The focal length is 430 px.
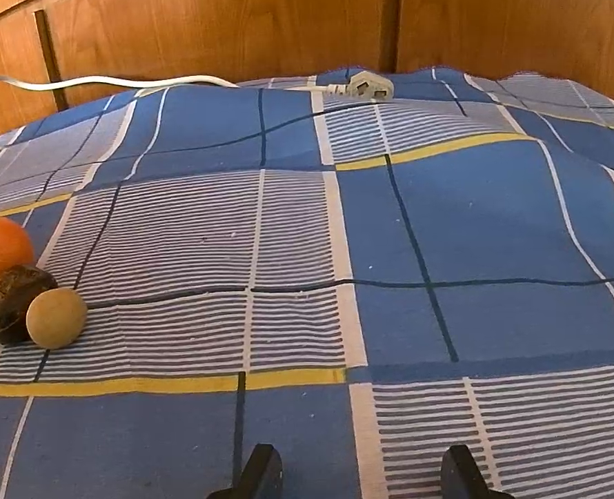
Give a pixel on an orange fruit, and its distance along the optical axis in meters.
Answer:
[0,248], 0.182 meters

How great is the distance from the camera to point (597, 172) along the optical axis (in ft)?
0.684

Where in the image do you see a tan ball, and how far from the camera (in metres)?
(56, 317), 0.154 metres

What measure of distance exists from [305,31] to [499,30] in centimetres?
21.6

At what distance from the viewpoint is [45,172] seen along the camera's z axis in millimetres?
306

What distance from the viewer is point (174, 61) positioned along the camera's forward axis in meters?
0.430

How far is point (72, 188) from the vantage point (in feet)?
0.905

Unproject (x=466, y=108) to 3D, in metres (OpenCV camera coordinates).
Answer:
(0.137, -0.134, 0.352)

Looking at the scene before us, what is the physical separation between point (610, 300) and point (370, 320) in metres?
0.120

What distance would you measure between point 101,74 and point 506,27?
459 millimetres

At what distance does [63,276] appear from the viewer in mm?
203

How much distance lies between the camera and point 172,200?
0.246m

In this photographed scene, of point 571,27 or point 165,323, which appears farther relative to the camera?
point 571,27

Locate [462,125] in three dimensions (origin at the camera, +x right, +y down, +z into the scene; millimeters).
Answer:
(95, -82, 250)

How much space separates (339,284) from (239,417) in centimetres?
7.3

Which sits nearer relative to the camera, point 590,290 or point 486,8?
point 590,290

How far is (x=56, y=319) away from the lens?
0.504 feet

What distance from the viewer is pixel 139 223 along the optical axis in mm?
233

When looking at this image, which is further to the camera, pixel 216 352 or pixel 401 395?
pixel 216 352
